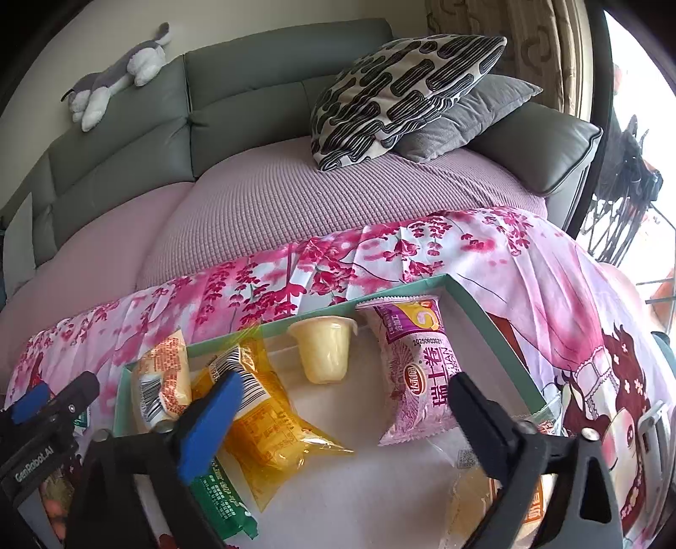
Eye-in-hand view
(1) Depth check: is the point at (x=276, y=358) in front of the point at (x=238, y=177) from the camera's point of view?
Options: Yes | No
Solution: Yes
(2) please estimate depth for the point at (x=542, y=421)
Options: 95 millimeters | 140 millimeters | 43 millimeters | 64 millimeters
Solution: 95 millimeters
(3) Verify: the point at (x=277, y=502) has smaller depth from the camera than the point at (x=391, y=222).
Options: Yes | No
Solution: Yes
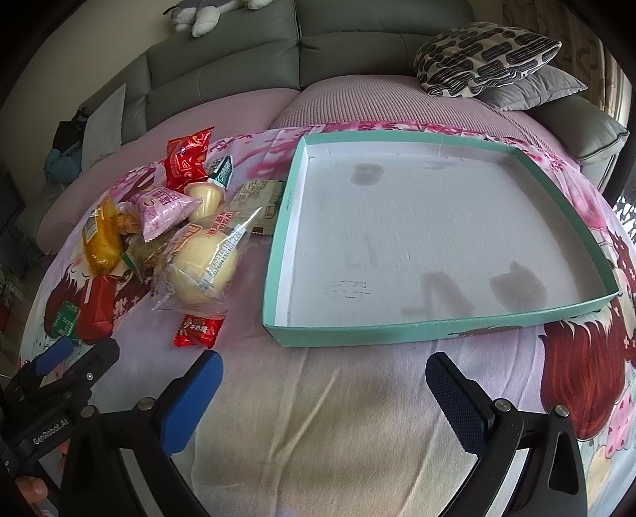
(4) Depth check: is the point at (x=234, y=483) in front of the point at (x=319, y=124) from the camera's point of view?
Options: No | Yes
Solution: Yes
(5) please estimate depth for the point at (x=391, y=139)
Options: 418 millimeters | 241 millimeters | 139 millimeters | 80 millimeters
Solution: 241 millimeters
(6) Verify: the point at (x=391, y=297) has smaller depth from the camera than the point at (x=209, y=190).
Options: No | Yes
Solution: Yes
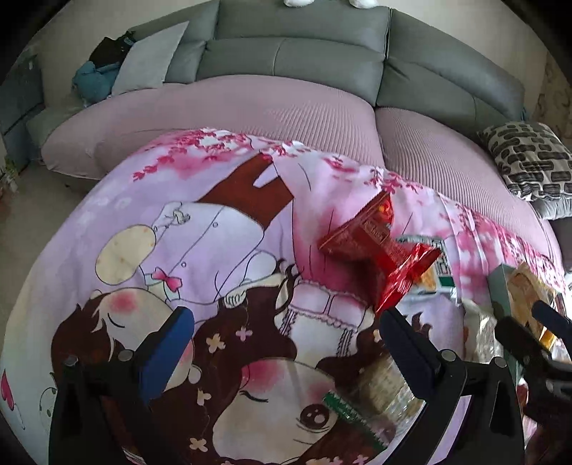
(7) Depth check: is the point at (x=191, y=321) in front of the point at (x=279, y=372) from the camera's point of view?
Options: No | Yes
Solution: Yes
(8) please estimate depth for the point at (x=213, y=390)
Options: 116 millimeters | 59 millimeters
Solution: 116 millimeters
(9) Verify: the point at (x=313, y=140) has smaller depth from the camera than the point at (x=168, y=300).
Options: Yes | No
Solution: No
